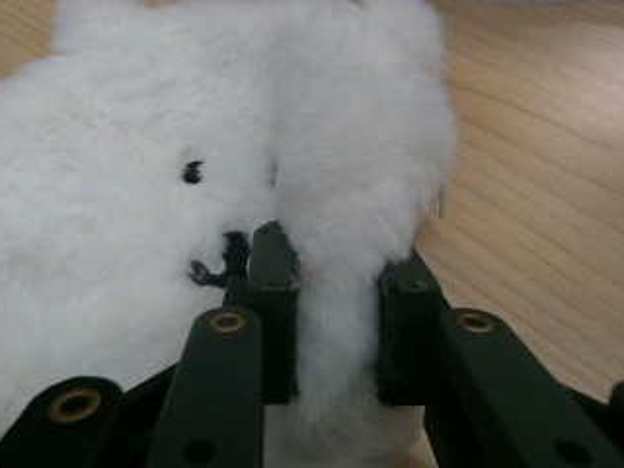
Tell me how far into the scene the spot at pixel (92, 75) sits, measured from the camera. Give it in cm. 13.6
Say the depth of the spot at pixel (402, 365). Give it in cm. 7.9
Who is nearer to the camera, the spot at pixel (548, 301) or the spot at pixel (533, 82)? spot at pixel (548, 301)
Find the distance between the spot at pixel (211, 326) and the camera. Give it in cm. 7.0
